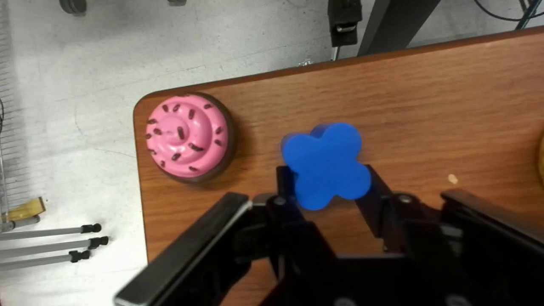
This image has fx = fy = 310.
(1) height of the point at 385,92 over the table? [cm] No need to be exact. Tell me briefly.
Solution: Its height is 0 cm.
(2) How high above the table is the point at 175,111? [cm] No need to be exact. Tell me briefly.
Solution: It's 4 cm up.
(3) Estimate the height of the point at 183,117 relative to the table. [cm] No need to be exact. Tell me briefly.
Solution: Its height is 4 cm.
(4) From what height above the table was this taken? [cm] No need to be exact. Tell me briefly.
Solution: The camera is at 20 cm.
